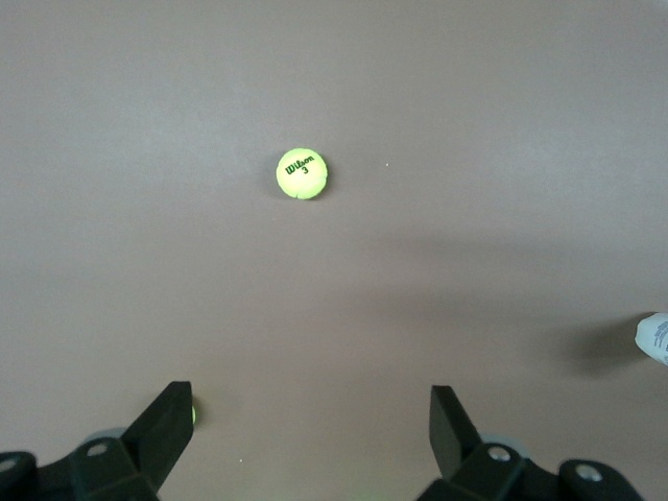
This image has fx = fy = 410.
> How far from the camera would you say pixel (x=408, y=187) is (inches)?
About 23 in.
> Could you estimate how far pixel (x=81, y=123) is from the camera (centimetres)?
The depth is 57 cm.
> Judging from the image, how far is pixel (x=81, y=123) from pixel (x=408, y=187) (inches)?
Around 19 in, point to point.
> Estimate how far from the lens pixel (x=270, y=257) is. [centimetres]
It's about 61 cm away.
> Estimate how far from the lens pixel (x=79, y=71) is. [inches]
22 in.
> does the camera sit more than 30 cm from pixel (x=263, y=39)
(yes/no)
yes
